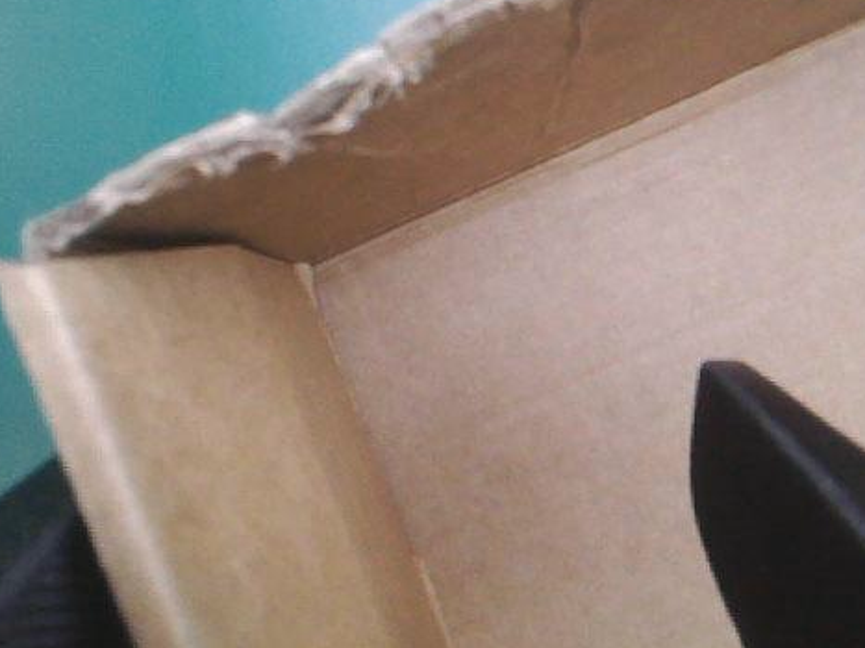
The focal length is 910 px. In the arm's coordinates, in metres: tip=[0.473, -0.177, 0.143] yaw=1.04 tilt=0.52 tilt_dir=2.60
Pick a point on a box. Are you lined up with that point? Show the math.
Box: at (363, 350)
Spot straight below the gripper: (446, 404)
Error right in the picture ≈ -0.016 m
Error up in the picture ≈ 0.011 m
Picture right, in the arm's axes = (cos(yaw), sin(yaw)) = (cos(1.04), sin(1.04)) = (0.506, 0.862)
Picture up, in the arm's axes = (-sin(yaw), cos(yaw)) = (-0.862, 0.506)
Move = error right · picture right + error up · picture up = -0.016 · (0.506, 0.862) + 0.011 · (-0.862, 0.506) = (-0.018, -0.008) m
New position = tip + move = (0.473, -0.177) + (-0.018, -0.008) = (0.455, -0.185) m
Distance to move = √((-0.018)² + (-0.008)²) = 0.01970 m
Lined up (within 0.02 m)? 0.01970 < 0.02, so yes
